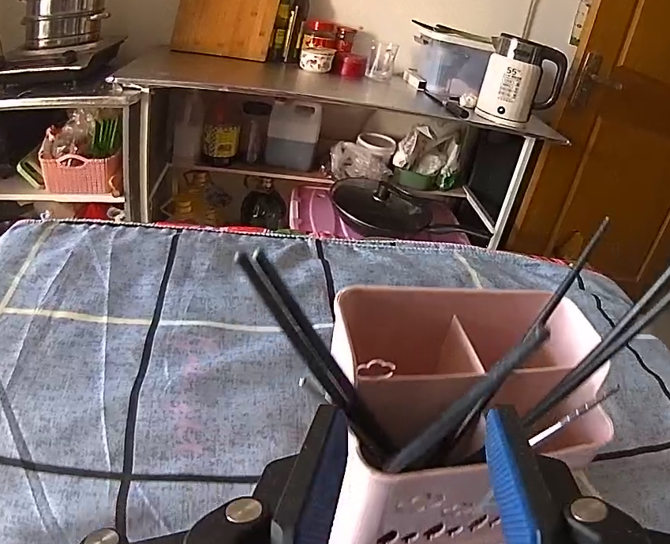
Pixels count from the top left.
- which of pixel (35, 495) and pixel (74, 267) does the camera see from farther away
- pixel (74, 267)
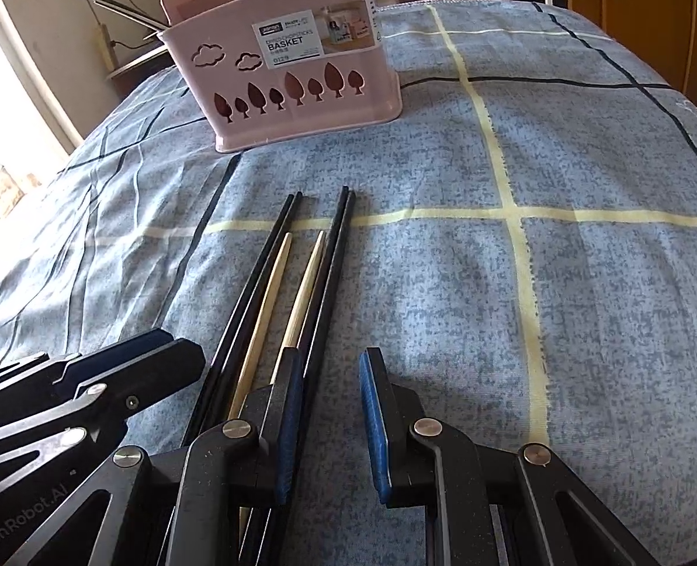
- which of pixel (535, 240) and pixel (330, 549) does the camera see from farther away
- pixel (535, 240)
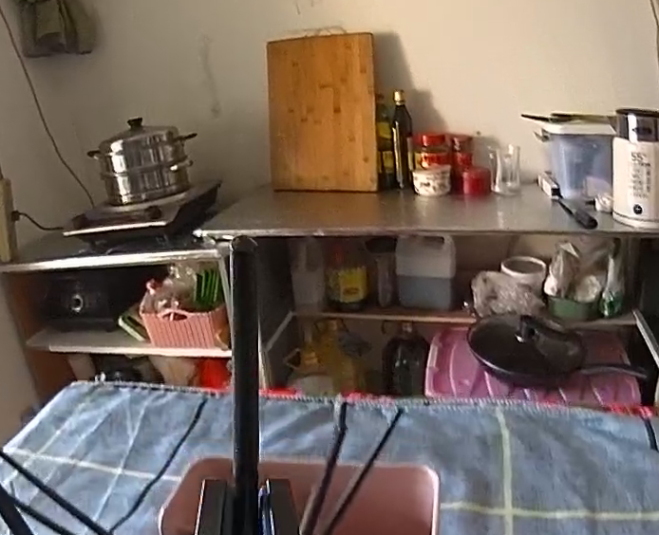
- which of pixel (606, 491) and pixel (5, 292) does the camera see from farther away
- pixel (5, 292)
